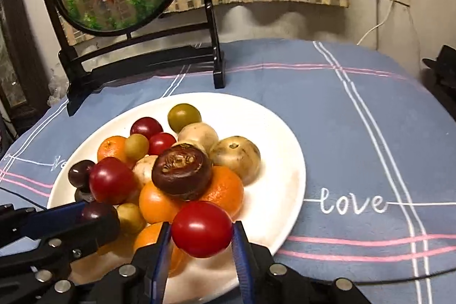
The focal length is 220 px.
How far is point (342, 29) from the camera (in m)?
0.703
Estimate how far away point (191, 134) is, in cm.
21.6
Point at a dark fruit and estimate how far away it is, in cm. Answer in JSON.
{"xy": [183, 169], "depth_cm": 14.6}
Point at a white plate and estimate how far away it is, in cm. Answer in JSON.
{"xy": [273, 199], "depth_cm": 17.2}
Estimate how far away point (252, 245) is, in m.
0.097
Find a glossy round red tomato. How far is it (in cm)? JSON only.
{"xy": [161, 142], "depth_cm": 21.9}
